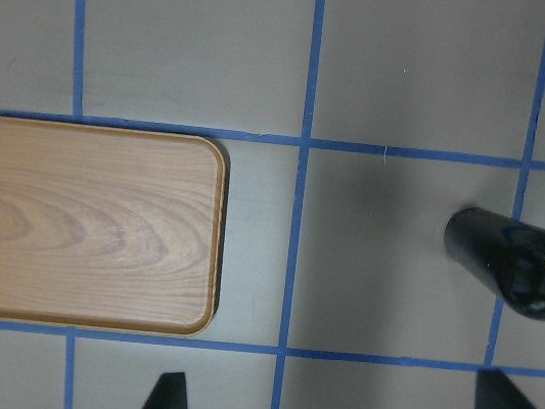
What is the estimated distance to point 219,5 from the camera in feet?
1.60

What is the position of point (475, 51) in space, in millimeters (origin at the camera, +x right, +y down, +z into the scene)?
(213, -160, 488)

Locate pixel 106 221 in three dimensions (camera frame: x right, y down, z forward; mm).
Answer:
(-180, 18, 524)

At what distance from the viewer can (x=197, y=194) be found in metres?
0.52

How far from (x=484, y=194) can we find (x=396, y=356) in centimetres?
21.0

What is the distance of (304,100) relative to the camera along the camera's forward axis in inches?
19.73

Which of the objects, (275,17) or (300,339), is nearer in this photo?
(275,17)

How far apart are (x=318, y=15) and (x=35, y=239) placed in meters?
0.39

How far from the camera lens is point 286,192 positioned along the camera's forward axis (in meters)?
0.52

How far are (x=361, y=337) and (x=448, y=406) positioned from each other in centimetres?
13.8

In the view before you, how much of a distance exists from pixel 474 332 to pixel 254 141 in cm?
33.5

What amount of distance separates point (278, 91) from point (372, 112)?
102 millimetres

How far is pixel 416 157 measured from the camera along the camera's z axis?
0.51 metres

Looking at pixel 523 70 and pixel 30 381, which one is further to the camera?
pixel 30 381

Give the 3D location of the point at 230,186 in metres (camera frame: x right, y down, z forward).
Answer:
(-0.045, -0.019, 0.517)

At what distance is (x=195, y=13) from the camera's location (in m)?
0.49

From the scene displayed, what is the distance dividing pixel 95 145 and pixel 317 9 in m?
0.27

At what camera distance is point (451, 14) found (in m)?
0.48

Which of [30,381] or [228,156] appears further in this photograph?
[30,381]

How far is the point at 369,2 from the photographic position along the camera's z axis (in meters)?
0.48

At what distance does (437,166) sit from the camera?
0.51 meters
